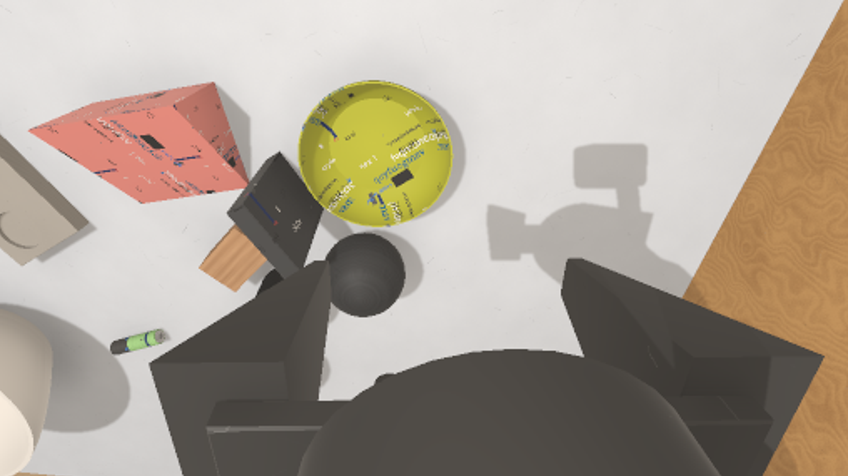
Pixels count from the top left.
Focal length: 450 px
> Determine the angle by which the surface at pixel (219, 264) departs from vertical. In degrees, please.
Roughly 89 degrees
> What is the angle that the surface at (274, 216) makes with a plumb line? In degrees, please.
Roughly 0 degrees
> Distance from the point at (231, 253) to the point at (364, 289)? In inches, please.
Roughly 4.7 inches
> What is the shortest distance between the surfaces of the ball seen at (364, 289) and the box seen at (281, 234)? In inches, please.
Roughly 0.8 inches
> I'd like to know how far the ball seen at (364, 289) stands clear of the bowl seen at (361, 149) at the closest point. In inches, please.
Roughly 0.5 inches
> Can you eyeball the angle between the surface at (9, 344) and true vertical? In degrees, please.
Roughly 27 degrees
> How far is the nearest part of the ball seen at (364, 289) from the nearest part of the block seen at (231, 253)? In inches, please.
Roughly 1.7 inches
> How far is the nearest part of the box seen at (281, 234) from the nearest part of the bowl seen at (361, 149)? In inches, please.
Roughly 0.5 inches
